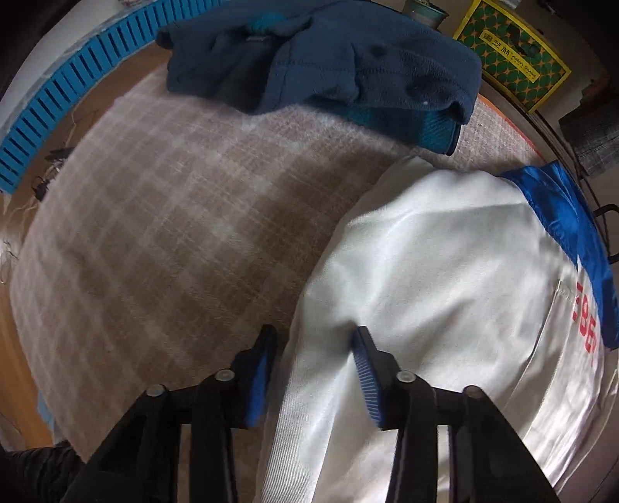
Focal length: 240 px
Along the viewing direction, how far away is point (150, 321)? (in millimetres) 123 millimetres
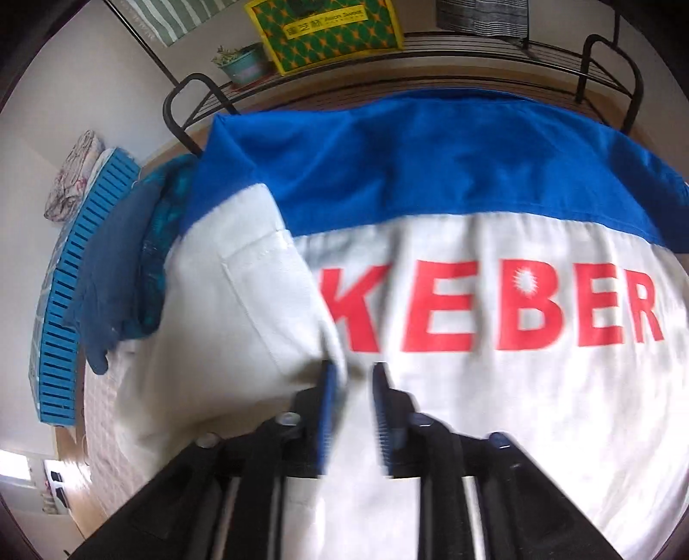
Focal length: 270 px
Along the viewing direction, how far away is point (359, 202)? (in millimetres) 163 millimetres
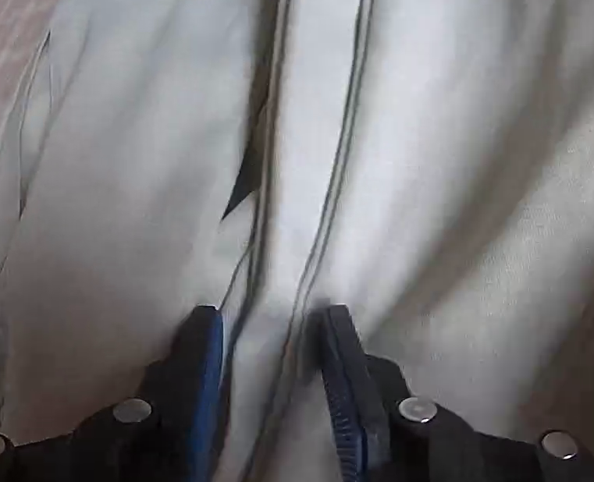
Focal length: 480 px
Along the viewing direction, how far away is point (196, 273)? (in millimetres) 135 millimetres
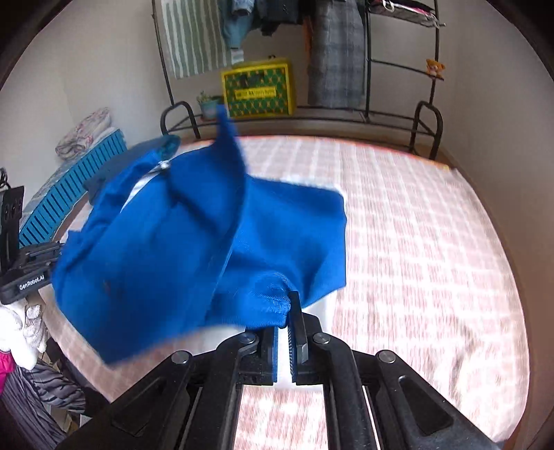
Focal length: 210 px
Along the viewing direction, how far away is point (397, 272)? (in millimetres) 246 millimetres
